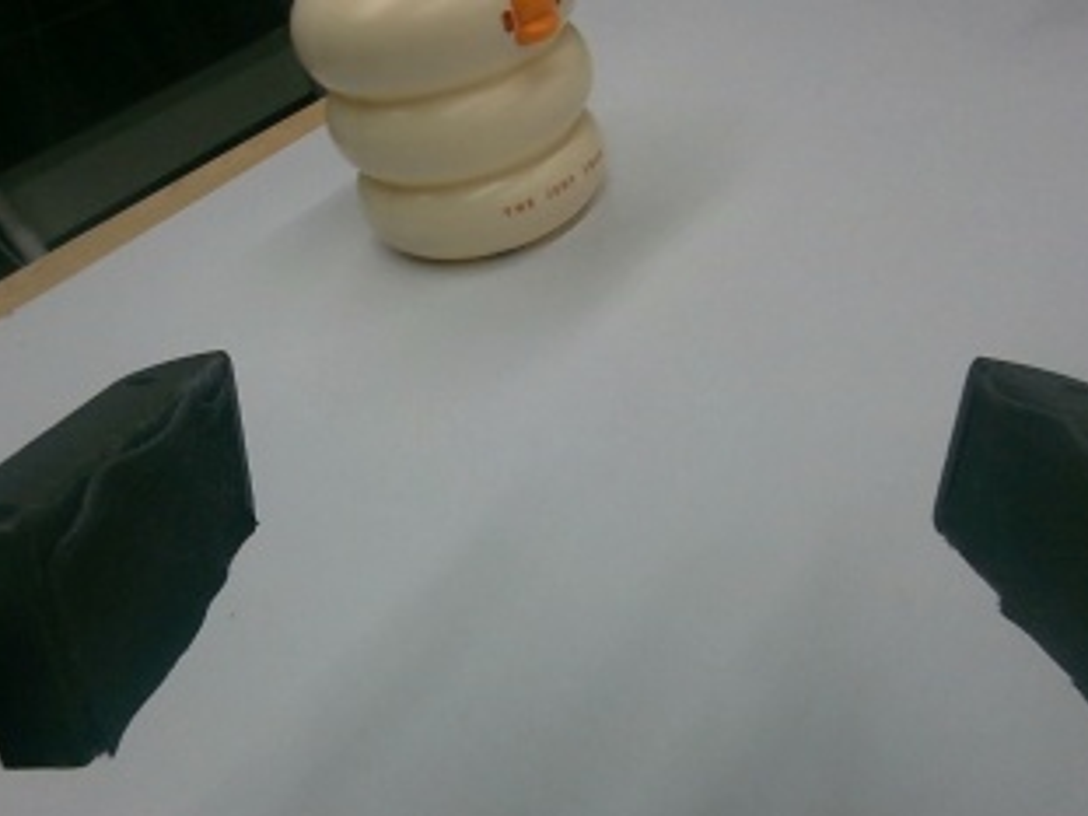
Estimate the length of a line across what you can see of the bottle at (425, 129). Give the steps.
True span ~ 9.9 cm
Endpoints: (330, 129), (596, 129)
Span in pixels = 596 - 330 = 266 px
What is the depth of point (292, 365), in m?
0.275
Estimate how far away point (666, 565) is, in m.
0.181
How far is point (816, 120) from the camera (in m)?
0.328
